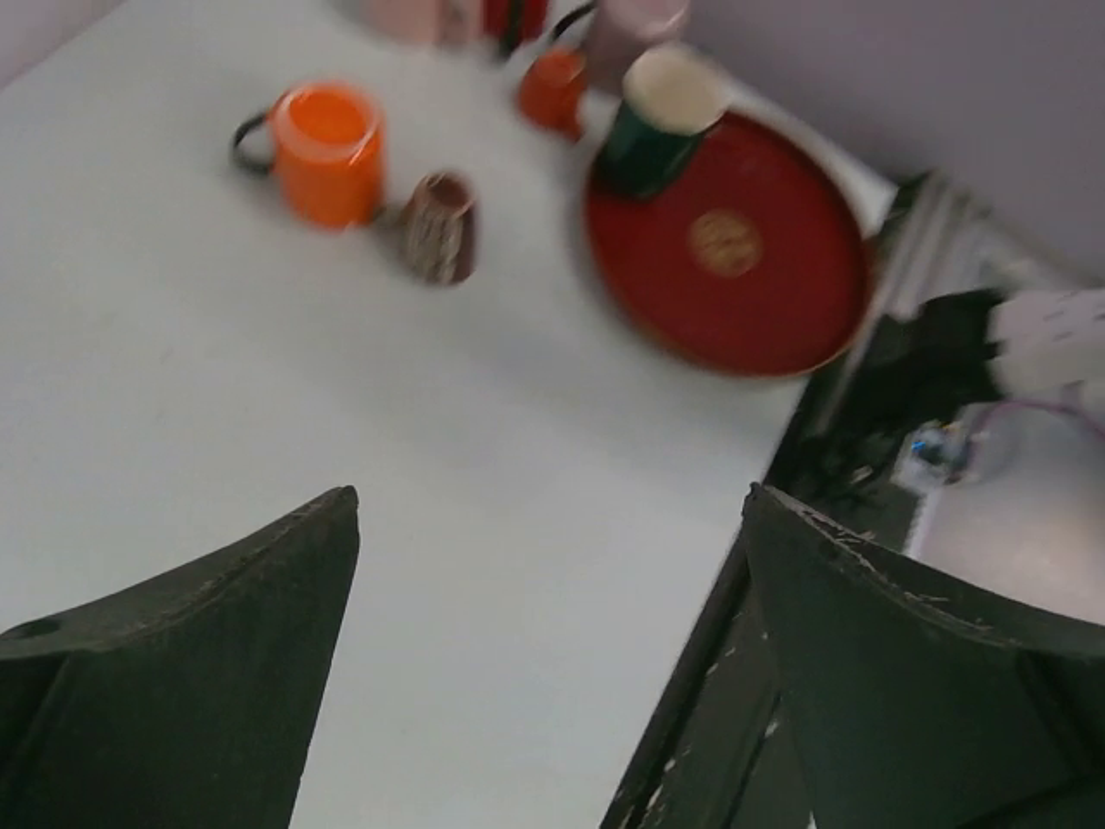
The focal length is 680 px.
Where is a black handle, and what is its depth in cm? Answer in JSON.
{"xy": [247, 163], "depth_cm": 56.5}
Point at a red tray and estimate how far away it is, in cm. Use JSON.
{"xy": [743, 268], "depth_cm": 64.8}
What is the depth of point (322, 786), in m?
0.436
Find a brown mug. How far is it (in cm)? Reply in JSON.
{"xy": [439, 215], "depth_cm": 50.2}
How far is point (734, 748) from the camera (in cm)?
50.1
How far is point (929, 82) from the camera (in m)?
0.700
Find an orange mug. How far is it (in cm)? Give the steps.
Location: (323, 125)
Edges: (285, 198), (368, 96)
Size in the image = √((368 - 285)² + (198 - 96)²) = 132 px
Real size ≈ 10.5 cm
Distance from the camera = focal length × real size / size in the image = 680 × 10.5 / 132 = 54.1 cm
